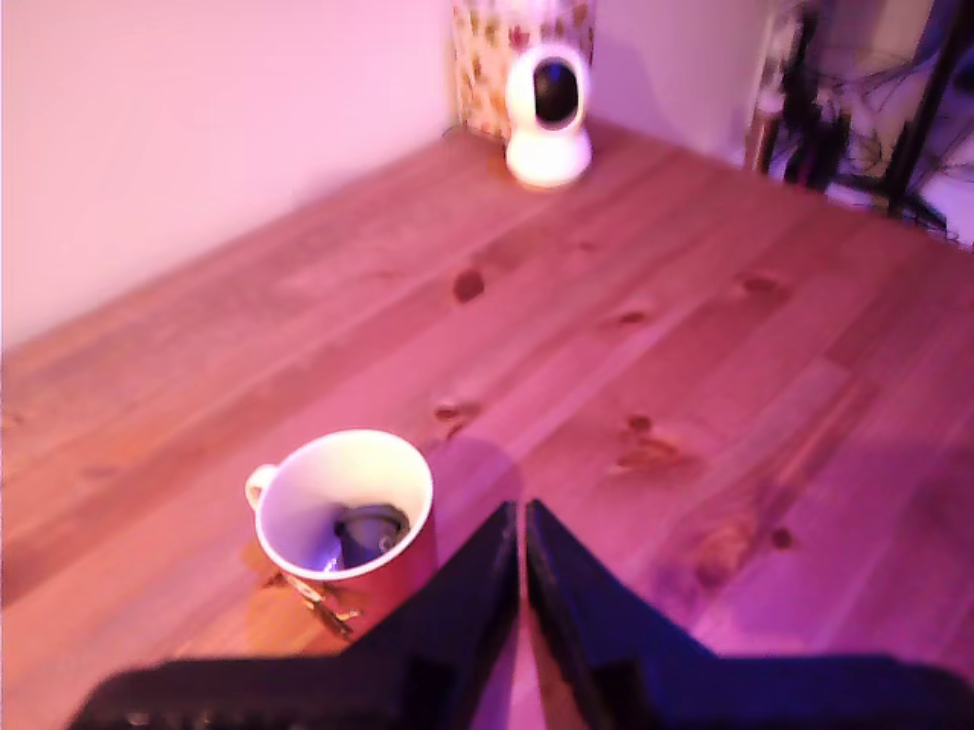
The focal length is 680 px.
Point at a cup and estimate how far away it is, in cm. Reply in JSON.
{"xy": [346, 470], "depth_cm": 36.3}
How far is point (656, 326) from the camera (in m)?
0.52
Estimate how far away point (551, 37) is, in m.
0.66
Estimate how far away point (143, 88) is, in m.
0.52
